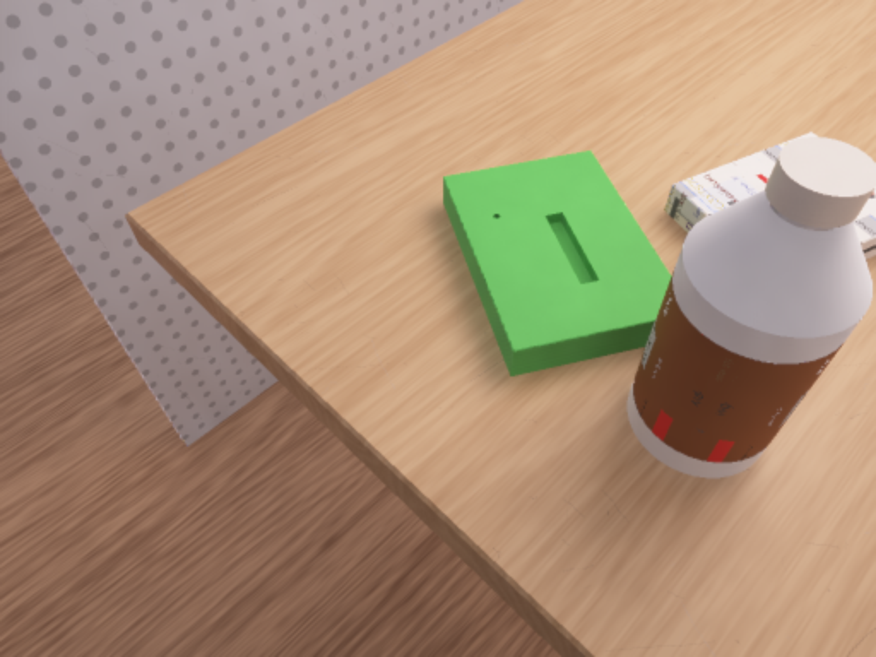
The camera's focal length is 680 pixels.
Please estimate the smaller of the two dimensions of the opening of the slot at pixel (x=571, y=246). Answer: Approx. 1.1 cm.
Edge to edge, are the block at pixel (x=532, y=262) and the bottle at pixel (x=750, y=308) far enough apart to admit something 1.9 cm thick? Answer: No.
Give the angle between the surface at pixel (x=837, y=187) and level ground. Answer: Approx. 1 degree.
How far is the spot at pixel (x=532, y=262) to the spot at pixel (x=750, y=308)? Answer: Approx. 15.2 cm.
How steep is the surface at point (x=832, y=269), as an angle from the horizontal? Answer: Approx. 56 degrees.
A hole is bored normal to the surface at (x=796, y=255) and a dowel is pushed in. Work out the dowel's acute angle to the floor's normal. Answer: Approx. 56 degrees.
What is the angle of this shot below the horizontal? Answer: Approx. 51 degrees.
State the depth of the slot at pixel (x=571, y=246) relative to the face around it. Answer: Approx. 0.7 cm.
